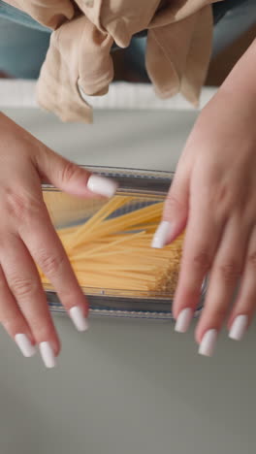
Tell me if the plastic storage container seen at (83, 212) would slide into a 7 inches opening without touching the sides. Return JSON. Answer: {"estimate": true}
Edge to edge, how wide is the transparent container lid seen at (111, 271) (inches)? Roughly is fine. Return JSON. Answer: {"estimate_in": 4}
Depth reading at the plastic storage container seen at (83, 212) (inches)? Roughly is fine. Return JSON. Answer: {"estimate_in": 22}
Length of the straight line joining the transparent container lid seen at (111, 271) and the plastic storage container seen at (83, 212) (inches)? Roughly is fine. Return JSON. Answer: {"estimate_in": 2}
